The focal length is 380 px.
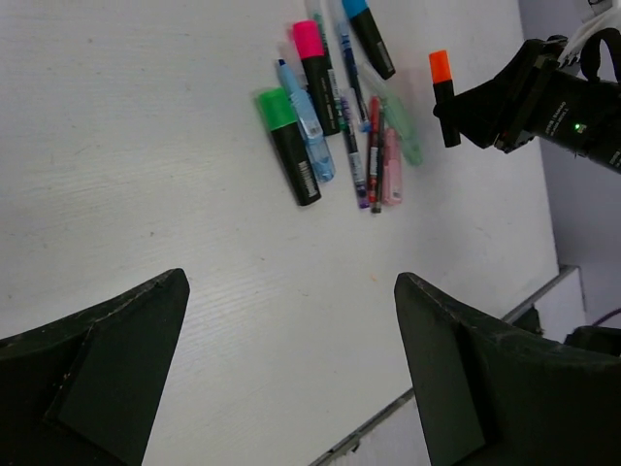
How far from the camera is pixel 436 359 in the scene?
0.343ft

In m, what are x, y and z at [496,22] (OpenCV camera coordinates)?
(0.298, -0.330, 0.582)

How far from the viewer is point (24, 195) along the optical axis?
0.770ft

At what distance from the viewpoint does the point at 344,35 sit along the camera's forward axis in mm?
386

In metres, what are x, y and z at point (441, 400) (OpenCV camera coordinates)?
(0.037, 0.044, 0.101)

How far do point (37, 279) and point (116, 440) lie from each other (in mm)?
187

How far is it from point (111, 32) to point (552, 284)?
73.8cm

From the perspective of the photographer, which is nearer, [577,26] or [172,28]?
[172,28]

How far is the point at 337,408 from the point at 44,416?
34.6cm

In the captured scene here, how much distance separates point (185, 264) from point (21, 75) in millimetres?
160

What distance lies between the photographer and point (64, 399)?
0.076m

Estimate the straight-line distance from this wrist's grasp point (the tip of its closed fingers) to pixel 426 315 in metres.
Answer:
0.056

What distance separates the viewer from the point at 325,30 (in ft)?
1.244

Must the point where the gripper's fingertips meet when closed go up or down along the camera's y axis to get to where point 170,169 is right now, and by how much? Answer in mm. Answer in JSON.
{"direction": "up", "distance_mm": 68}

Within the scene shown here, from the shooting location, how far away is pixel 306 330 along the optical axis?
357mm

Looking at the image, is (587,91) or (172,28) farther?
(587,91)

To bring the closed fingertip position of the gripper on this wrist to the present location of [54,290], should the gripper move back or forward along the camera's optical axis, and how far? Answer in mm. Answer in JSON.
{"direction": "forward", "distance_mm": 93}

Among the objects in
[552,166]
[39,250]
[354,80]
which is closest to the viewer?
[39,250]

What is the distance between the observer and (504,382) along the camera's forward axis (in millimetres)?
69

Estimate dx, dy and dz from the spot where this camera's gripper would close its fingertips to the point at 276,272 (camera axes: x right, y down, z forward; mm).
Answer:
(-19, 15, 191)

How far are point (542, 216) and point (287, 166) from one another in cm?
53.4

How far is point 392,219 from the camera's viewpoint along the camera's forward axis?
43.0 centimetres

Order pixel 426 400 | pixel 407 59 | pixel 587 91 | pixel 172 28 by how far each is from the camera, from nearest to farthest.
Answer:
pixel 426 400, pixel 172 28, pixel 587 91, pixel 407 59

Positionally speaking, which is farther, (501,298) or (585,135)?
(501,298)

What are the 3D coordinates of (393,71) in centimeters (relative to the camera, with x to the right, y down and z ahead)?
(10.0, -18.4, 42.2)

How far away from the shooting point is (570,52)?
312mm

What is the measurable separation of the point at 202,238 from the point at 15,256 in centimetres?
12.0
